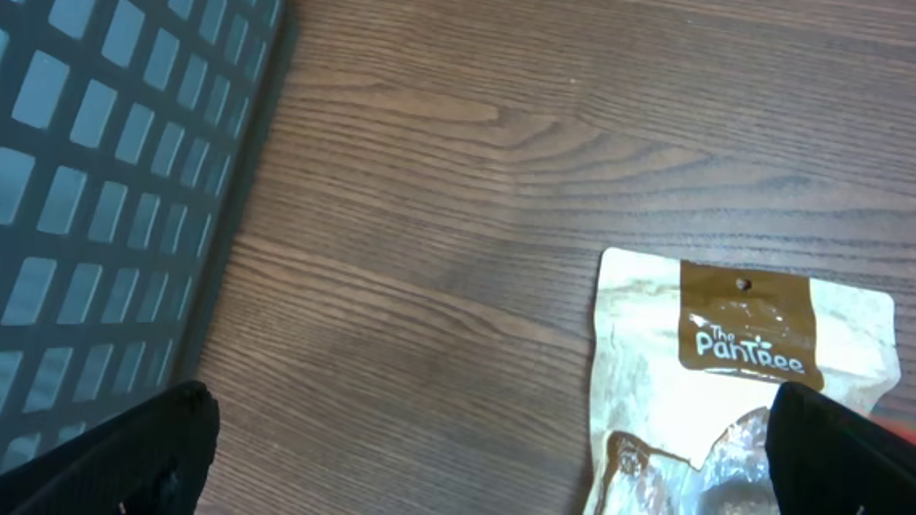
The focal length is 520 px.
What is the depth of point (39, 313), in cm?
20.3
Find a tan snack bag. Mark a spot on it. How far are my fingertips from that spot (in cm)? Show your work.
Where the fingertips would meet: at (481, 412), depth ≈ 9.5 cm
Tan snack bag: at (713, 331), depth ≈ 28.2 cm
Forward = object depth - fingertip depth = 28.2 - 9.5 = 18.7 cm
Right of the fingertips ≈ 12.4 cm
Down from the fingertips ≈ 2.2 cm
Distance = √(forward² + right² + down²) = √(18.7² + 12.4² + 2.2²) = 22.5 cm
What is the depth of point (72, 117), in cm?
19.9
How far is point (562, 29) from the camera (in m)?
0.340
